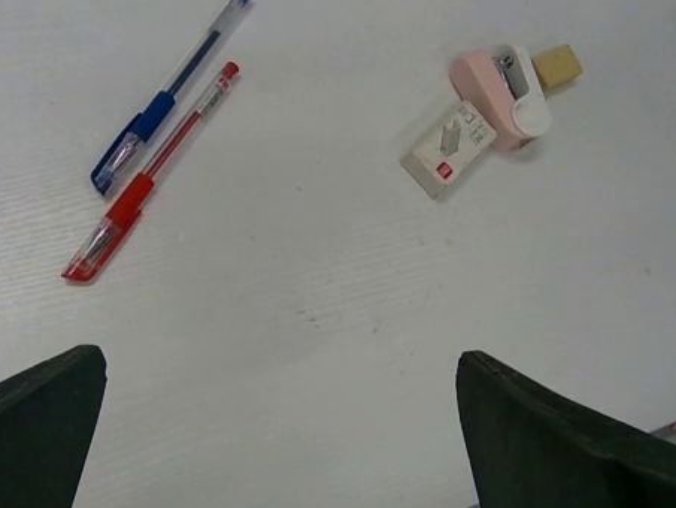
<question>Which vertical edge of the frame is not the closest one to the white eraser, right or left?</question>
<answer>Left.</answer>
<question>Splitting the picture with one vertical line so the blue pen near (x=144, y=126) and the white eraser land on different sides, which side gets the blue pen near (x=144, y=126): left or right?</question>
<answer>Left.</answer>
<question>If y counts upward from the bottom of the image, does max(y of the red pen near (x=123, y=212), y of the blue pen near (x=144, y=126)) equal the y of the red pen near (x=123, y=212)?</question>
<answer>No.</answer>
